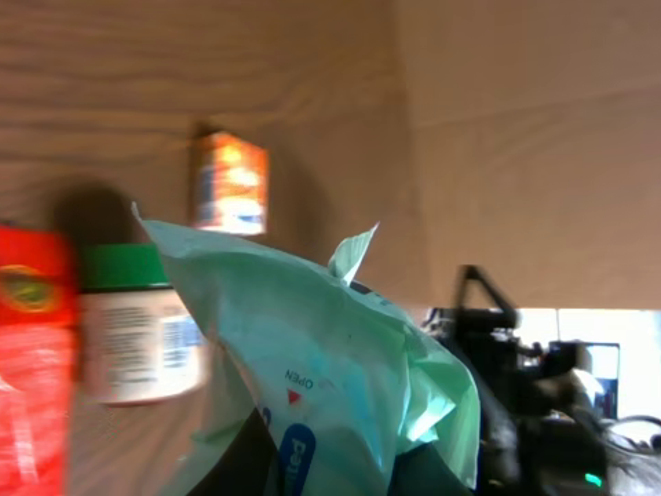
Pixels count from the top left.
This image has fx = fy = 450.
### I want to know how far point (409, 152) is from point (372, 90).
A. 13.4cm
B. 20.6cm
B

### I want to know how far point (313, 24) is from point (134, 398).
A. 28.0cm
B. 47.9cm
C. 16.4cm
B

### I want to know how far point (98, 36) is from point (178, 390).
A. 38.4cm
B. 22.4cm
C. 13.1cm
B

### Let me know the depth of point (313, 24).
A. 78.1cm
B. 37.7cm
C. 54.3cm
C

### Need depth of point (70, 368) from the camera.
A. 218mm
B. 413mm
A

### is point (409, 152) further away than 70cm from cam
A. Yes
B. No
A

